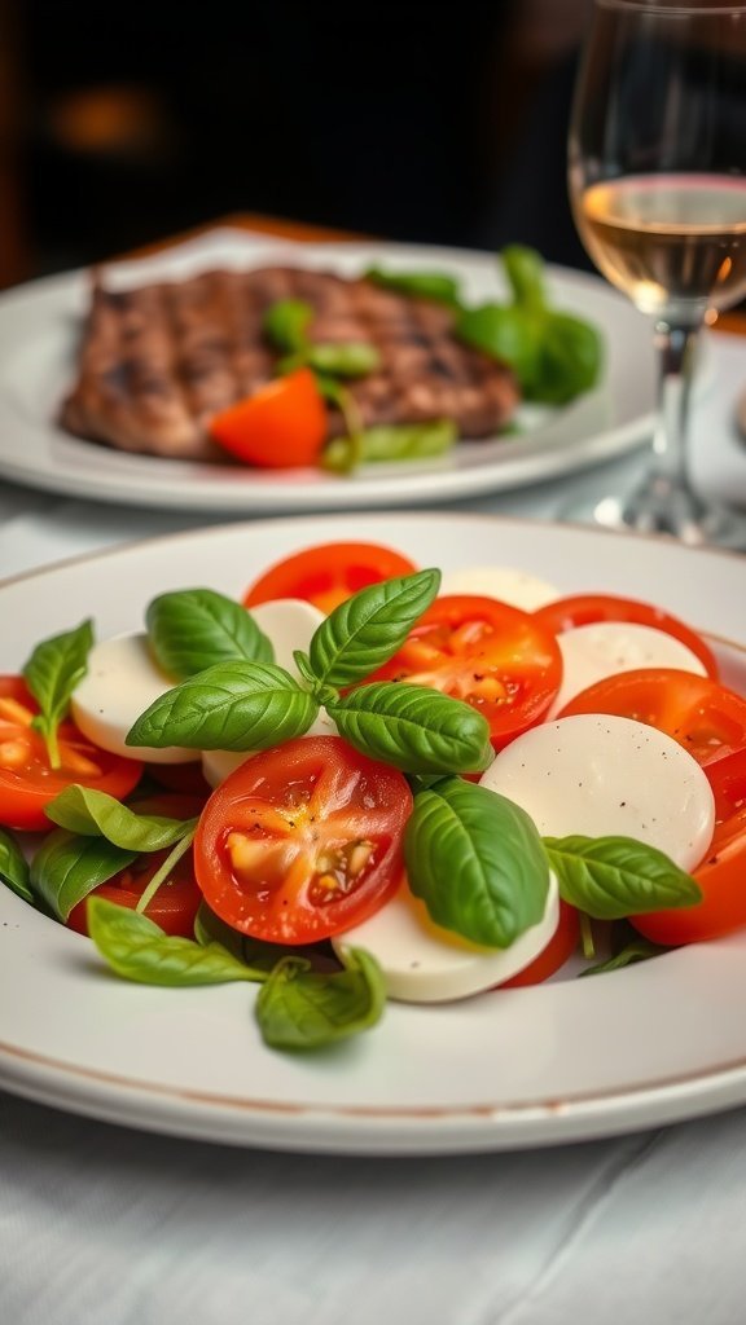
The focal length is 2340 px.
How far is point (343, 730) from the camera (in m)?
0.64
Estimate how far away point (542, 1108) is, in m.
0.55
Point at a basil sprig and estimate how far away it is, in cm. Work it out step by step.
Location: (228, 711)
Endpoints: (134, 725), (312, 698)
Span in pixels = sqrt((312 - 134)^2 + (725 - 698)^2) = 180 px
Actual span ≈ 4.9 cm
Distance from the camera = focal length * actual span / span in pixels = 2340 * 4.9 / 180 = 63.7 cm
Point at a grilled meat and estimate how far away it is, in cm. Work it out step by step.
Location: (231, 357)
Endpoints: (80, 362), (501, 366)
Span in pixels = sqrt((501 - 80)^2 + (366 - 362)^2) = 421 px
Actual span ≈ 19.6 cm
Distance from the camera = focal length * actual span / span in pixels = 2340 * 19.6 / 421 = 108.9 cm
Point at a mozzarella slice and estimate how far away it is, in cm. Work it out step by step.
Location: (609, 784)
Endpoints: (497, 756), (712, 814)
Span in pixels = sqrt((712 - 497)^2 + (814 - 756)^2) = 223 px
Actual span ≈ 6.1 cm
Distance from the camera = focal length * actual span / span in pixels = 2340 * 6.1 / 223 = 64.0 cm
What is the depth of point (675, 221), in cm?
90.3
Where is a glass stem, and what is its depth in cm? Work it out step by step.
Location: (674, 406)
Endpoints: (670, 493), (676, 326)
Span in pixels = sqrt((676 - 670)^2 + (493 - 326)^2) = 167 px
Actual span ≈ 6.9 cm
Distance from the camera = focal length * actual span / span in pixels = 2340 * 6.9 / 167 = 96.7 cm
